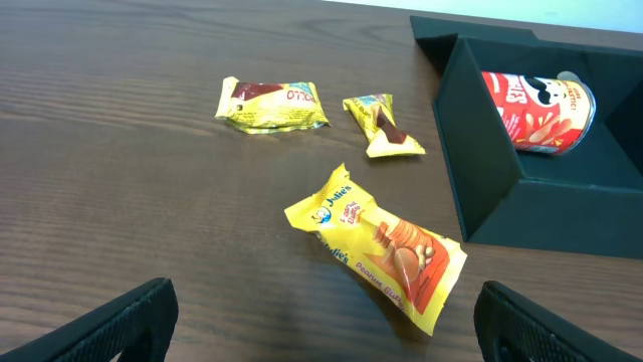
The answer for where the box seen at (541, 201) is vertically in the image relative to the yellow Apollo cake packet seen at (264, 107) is down.
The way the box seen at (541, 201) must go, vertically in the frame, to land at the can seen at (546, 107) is up.
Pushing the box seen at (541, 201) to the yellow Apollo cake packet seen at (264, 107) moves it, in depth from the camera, farther
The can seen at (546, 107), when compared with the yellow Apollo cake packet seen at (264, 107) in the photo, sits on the right.
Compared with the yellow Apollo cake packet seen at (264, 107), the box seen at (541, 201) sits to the right in the photo.
